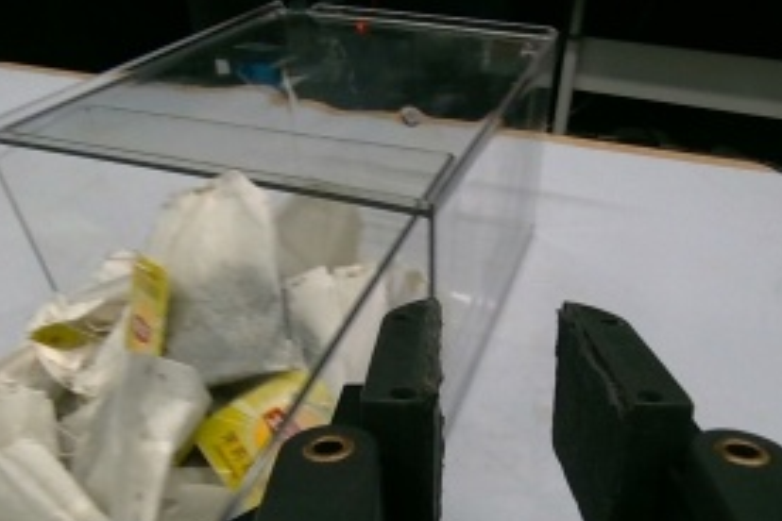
Input: Measuring sideways from the tea bag at (211, 244), which edge of the frame, left or right, could a ruler reach in the shortest distance?
Output: Left
Input: Does a leftward nudge carry the yellow tag at (148, 284) toward the centre or away from the centre of the image?
Output: Away from the centre
Input: If you swept your gaze across the photo from one side edge to the other, which edge, left or right, should you start from to reach the yellow tag at (148, 284) as late as possible?
Output: Right
